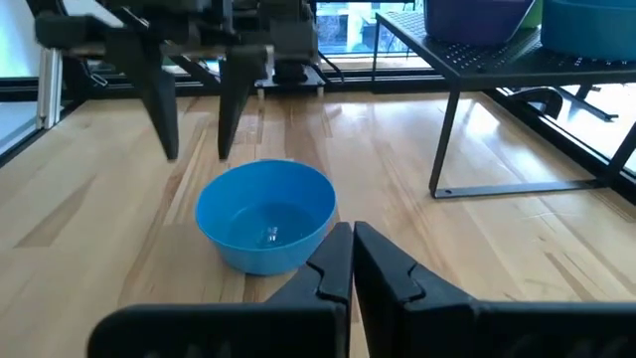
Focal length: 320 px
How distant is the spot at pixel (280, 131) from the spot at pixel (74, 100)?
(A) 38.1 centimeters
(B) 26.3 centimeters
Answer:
(A) 38.1 centimeters
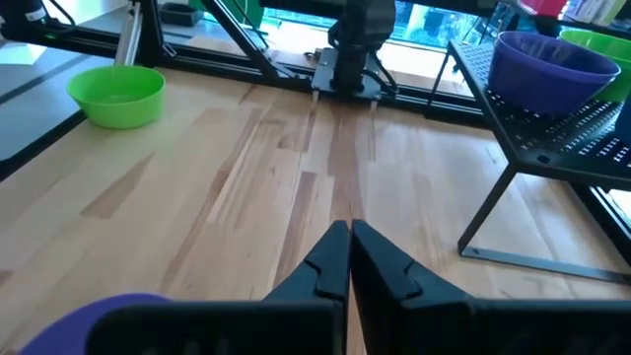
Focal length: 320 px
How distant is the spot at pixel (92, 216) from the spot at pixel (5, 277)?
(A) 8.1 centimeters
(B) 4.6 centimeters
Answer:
(A) 8.1 centimeters
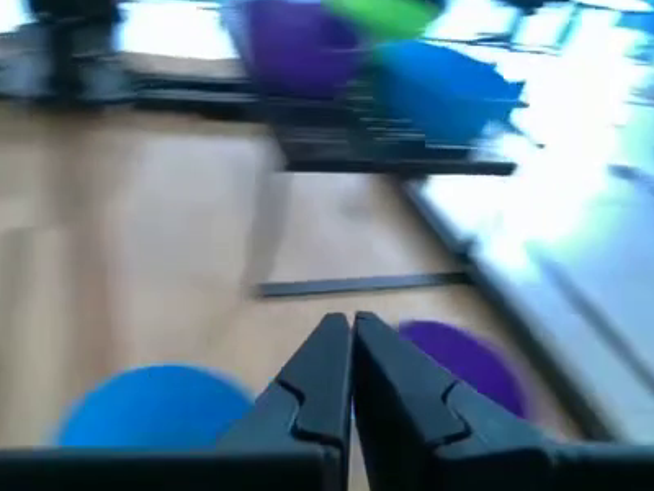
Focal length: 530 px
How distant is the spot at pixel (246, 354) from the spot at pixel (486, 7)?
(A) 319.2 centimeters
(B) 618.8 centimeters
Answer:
(A) 319.2 centimeters
